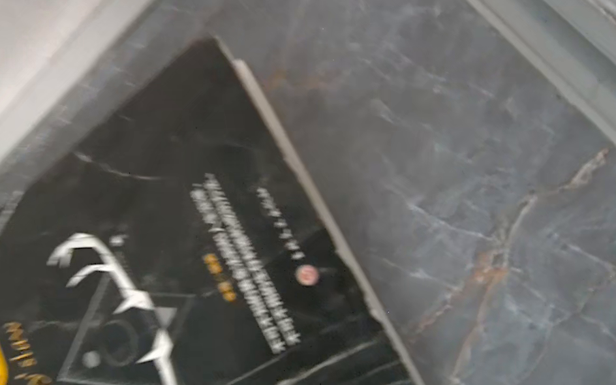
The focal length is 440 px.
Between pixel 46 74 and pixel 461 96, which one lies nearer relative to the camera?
pixel 461 96

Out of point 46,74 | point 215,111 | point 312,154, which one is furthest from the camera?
point 46,74

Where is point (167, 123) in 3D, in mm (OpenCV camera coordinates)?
(-53, -24, 156)

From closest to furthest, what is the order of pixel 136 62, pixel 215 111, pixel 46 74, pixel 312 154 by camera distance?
pixel 215 111 < pixel 312 154 < pixel 136 62 < pixel 46 74

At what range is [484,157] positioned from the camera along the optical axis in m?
0.162

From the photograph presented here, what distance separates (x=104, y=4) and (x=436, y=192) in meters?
0.182

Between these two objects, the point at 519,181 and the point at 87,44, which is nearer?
the point at 519,181

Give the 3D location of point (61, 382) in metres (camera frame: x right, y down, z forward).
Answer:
(-0.100, 0.072, 0.165)

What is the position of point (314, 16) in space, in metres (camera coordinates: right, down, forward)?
(0.001, -0.066, 0.178)

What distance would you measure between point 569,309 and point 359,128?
0.284 feet

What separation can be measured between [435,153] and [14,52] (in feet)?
0.667

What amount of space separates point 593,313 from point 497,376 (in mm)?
34

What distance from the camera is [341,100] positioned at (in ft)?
0.567

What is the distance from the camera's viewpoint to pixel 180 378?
15.6 cm

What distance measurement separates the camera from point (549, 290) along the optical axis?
0.155 meters

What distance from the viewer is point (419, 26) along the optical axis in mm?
170

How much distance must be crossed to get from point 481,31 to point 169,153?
0.119m

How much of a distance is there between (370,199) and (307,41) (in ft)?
0.211

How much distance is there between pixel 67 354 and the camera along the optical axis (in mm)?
165

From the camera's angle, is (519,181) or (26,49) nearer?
(519,181)

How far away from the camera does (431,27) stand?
6.67 inches

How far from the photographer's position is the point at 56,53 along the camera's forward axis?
0.704ft

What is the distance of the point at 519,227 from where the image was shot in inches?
6.21
